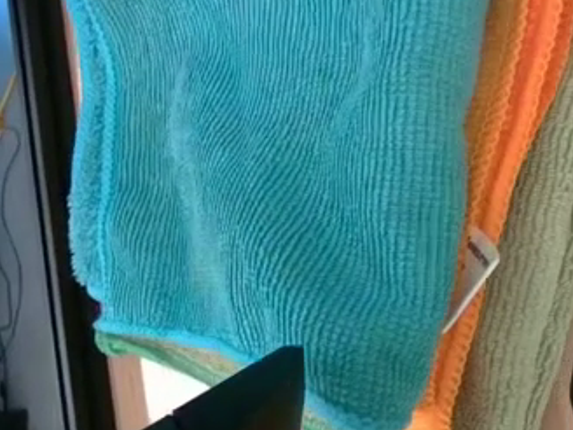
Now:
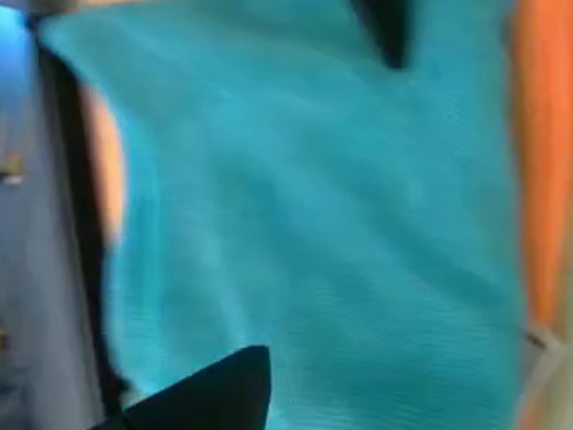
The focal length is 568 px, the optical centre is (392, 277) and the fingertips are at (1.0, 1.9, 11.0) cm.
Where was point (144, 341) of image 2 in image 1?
[96, 243]
